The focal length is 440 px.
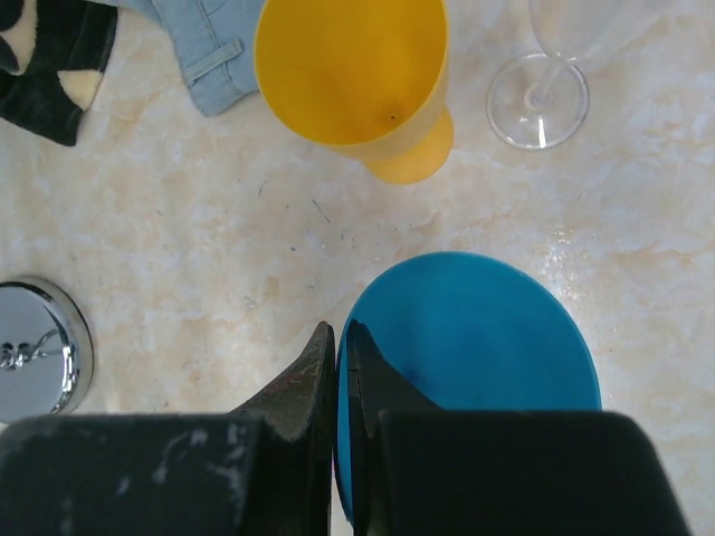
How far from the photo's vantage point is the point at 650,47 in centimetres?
29.5

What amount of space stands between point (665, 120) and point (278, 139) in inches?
11.14

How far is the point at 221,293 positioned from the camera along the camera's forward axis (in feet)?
1.249

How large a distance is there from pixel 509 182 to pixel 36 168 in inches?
17.22

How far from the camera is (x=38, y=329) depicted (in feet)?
1.336

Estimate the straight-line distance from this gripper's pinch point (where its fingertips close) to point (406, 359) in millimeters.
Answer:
31

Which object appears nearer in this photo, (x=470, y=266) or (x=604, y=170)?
(x=470, y=266)

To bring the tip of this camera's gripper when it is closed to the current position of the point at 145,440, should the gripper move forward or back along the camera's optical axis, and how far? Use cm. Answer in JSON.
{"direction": "back", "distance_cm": 11.7}

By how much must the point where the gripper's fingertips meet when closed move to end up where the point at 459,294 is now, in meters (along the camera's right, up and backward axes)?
(0.041, 0.012, -0.011)

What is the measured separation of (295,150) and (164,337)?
206 millimetres

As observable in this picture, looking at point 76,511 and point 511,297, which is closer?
point 76,511

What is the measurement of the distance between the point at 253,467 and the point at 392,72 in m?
0.267

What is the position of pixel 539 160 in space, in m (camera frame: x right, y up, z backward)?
(0.132, 0.081, -0.316)

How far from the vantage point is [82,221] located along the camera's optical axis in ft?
1.350

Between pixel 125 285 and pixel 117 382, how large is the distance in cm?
9.4

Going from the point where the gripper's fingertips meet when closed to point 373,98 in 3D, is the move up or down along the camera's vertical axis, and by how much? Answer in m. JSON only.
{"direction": "up", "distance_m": 0.128}

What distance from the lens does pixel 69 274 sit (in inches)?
16.45

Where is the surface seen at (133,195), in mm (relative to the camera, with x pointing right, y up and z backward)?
(-204, 69, -397)

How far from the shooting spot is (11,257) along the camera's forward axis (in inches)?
17.07

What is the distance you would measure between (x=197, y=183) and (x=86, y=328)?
0.182 m

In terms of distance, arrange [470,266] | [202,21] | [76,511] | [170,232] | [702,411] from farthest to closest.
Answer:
[170,232], [202,21], [702,411], [470,266], [76,511]

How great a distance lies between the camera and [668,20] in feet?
0.959

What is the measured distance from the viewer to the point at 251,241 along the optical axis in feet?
1.219

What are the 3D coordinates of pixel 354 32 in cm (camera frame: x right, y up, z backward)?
(-0.1, 12.4, -22.5)

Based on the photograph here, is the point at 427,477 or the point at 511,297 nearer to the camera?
the point at 427,477

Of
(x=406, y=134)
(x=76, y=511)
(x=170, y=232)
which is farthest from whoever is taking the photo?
(x=170, y=232)

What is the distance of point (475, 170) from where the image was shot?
1.071 ft
